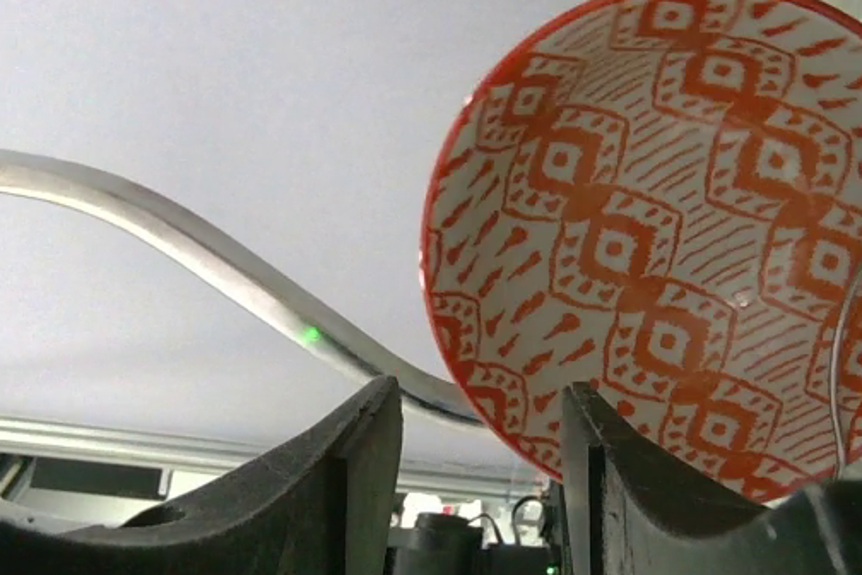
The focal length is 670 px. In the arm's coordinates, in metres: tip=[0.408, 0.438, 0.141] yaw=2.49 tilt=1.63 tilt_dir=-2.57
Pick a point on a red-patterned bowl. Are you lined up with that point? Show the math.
Red-patterned bowl: pixel (667, 183)
Going straight down, the gripper lands at: (835, 437)
Offset right in the image ≈ 0.038 m (as if seen from straight overhead; perspective puts the point's pixel left of the landing spot)
Offset up in the image ≈ 0.046 m
Image right, in the arm's axes = (cos(yaw), sin(yaw)) = (cos(2.49), sin(2.49)) = (-0.795, 0.606)
Image up, in the arm's axes = (-sin(yaw), cos(yaw)) = (-0.606, -0.795)
Move = offset right × image right + offset up × image up = 0.038 × (-0.795, 0.606) + 0.046 × (-0.606, -0.795) = (-0.058, -0.014) m
Goal = tip + move = (0.408, 0.438) + (-0.058, -0.014) = (0.350, 0.424) m
Distance to move = √((-0.058)² + (-0.014)²) = 0.060 m
Lined up (within 0.02 m)? 0.060 ≥ 0.02, so no
